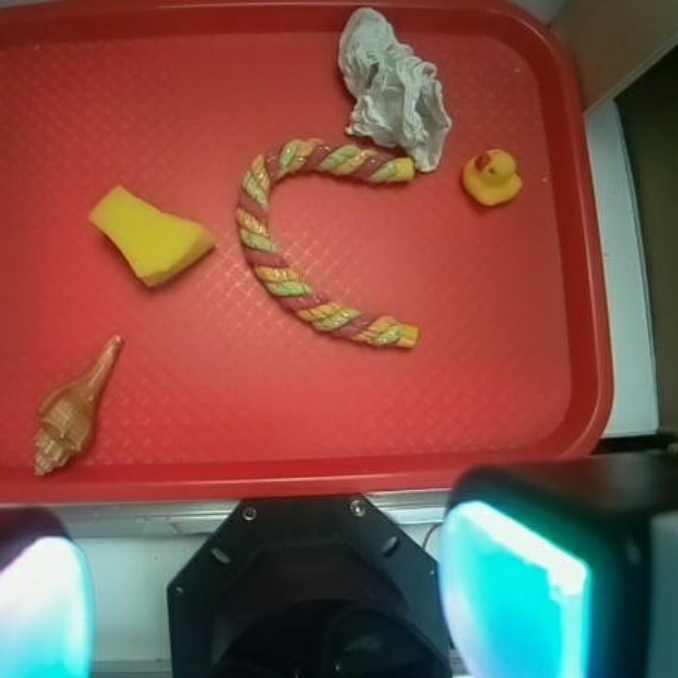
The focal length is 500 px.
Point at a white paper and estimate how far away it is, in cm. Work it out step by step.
Location: (393, 87)
Opposite edges: (369, 138), (414, 52)
Span in the image = sqrt((414 - 369)**2 + (138 - 52)**2) = 97 px
Actual span ~ 5.1 cm
Depth = focal length * actual span / span in the image = 500 * 5.1 / 97 = 26.3 cm
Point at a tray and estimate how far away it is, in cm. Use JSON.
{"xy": [9, 181], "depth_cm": 29.2}
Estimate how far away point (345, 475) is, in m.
0.277
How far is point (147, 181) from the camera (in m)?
0.293
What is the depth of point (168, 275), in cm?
27.4
